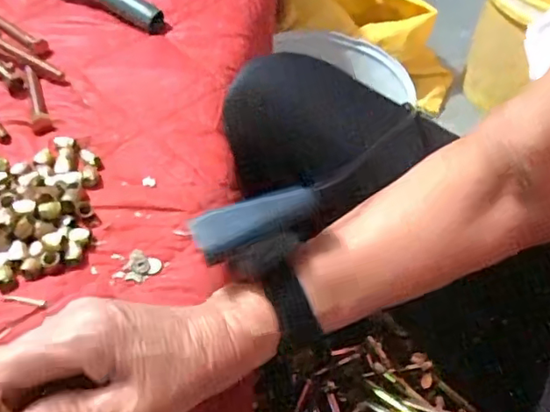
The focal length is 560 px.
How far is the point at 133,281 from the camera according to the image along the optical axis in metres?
0.373

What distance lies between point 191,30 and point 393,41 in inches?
24.27

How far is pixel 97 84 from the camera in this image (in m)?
0.485

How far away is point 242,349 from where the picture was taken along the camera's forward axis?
0.951ft

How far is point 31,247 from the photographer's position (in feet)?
1.223

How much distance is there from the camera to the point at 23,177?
40.7cm

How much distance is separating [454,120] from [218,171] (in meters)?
0.836

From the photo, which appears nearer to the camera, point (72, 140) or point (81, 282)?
point (81, 282)

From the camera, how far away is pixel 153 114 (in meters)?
0.463

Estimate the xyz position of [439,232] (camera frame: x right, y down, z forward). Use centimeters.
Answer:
(9.4, 1.5, 32.0)

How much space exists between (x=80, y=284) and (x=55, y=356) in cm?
11.6

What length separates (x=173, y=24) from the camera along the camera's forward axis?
21.41 inches

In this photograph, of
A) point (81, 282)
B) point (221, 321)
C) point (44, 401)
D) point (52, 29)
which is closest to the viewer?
point (44, 401)

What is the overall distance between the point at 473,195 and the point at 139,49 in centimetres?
34.1

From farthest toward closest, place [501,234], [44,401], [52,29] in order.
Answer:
[52,29] > [501,234] > [44,401]

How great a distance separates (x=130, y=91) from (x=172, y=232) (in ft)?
0.508

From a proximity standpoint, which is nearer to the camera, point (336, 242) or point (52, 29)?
point (336, 242)

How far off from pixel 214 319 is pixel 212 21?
0.355 m

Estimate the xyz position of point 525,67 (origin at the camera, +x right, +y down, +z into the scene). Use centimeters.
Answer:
(48.9, -27.2, 108.8)

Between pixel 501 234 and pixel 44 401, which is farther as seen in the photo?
pixel 501 234

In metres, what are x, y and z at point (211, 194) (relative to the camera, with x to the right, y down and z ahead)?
(-0.046, -0.009, 0.416)

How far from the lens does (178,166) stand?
1.412 ft

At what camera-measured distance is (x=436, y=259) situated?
325 mm
